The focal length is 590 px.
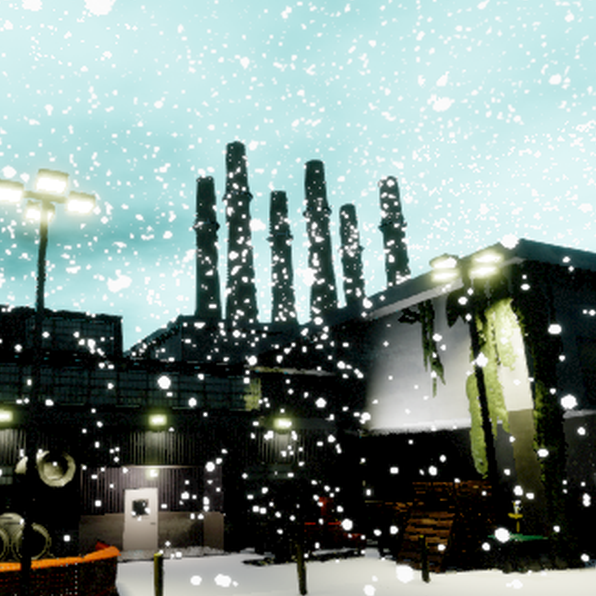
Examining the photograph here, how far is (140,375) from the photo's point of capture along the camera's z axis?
77.3ft

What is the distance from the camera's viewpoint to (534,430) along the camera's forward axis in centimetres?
2077

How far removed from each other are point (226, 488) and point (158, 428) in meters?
3.90

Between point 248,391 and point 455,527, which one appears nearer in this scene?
point 455,527

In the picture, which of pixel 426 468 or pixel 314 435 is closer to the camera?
pixel 314 435

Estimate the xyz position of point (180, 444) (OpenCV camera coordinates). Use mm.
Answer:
(-4966, 6208, 23577)

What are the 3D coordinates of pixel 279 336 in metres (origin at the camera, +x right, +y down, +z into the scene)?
(-1.31, 2.38, 33.60)

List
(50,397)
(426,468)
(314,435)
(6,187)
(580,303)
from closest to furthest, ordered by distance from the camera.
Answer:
(6,187), (50,397), (580,303), (314,435), (426,468)

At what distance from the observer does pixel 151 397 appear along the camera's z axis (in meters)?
23.6

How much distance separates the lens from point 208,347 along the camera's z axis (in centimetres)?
4872

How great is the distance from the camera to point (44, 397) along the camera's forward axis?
21166mm

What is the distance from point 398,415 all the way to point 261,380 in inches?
240

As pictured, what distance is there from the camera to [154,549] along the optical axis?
77.9 ft

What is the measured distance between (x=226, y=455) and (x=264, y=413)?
270 centimetres

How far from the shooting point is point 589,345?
2455 centimetres

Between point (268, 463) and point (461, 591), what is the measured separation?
1131 cm

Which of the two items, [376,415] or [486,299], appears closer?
[486,299]

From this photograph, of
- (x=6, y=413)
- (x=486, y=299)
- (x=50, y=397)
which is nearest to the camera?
(x=6, y=413)

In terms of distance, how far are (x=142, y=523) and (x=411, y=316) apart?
14.6m

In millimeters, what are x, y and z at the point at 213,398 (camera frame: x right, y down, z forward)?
(-3817, 4536, 25155)

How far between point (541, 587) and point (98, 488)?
52.4 ft

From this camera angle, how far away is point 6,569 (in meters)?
11.4

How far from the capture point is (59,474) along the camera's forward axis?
668 inches
